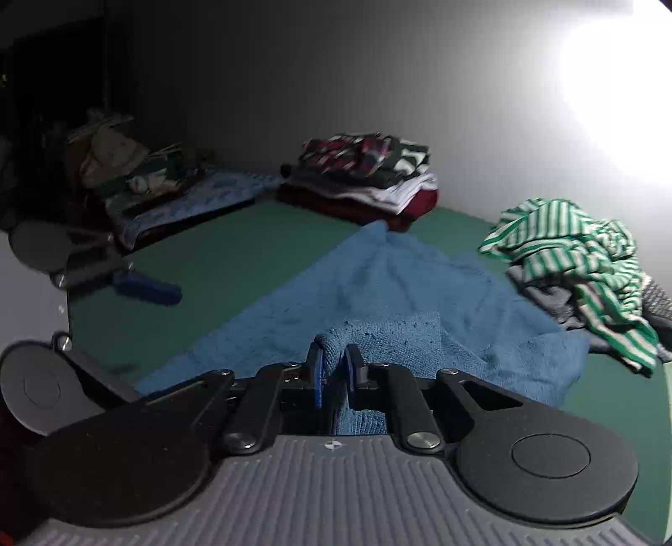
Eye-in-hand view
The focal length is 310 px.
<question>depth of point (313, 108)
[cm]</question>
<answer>74.8 cm.</answer>
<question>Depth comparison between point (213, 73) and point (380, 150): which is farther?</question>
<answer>It would be point (213, 73).</answer>
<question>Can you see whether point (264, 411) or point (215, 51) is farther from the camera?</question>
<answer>My answer is point (215, 51).</answer>
